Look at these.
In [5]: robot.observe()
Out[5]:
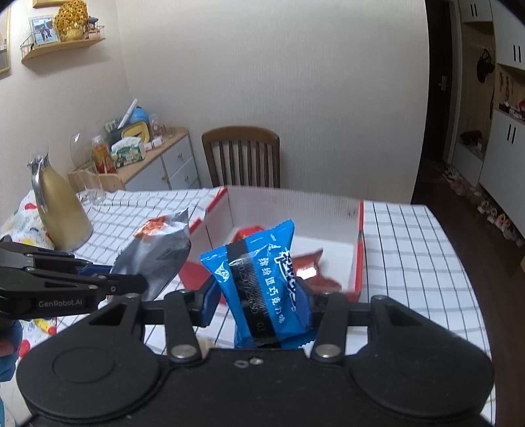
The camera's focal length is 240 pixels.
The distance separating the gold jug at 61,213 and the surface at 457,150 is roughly 333 centimetres.
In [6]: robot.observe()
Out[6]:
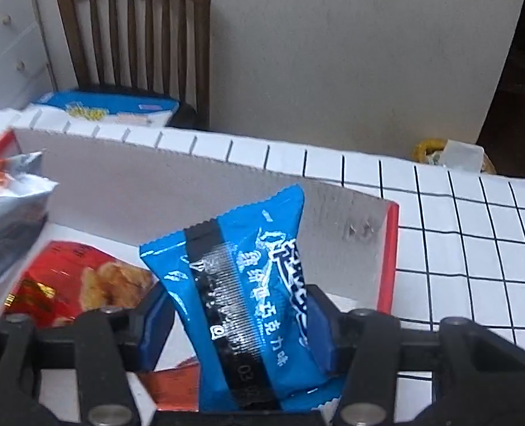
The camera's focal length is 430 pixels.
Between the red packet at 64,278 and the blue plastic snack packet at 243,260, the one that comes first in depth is the blue plastic snack packet.
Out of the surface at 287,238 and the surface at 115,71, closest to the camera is the surface at 287,238.
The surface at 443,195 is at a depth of 40 centimetres.
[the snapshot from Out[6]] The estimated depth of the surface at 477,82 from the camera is 104 centimetres.
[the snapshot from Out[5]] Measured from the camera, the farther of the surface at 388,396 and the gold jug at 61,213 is the gold jug at 61,213.
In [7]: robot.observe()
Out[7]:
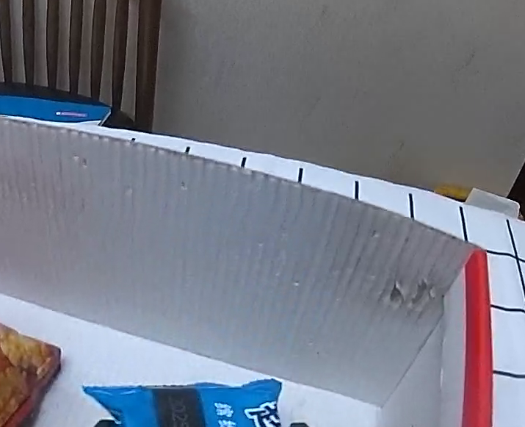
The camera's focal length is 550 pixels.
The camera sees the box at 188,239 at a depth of 20 centimetres.
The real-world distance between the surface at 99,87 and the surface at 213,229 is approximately 87 centimetres.
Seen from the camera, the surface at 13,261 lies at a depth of 23 centimetres.
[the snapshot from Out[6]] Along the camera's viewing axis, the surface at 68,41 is 101 centimetres out.
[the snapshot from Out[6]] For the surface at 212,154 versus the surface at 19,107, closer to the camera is the surface at 212,154.
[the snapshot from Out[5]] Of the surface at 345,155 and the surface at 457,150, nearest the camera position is the surface at 345,155.
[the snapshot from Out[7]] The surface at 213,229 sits 20 centimetres from the camera.
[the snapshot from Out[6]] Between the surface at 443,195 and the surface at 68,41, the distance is 104 centimetres.
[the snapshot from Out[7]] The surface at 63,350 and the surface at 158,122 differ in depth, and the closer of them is the surface at 63,350.
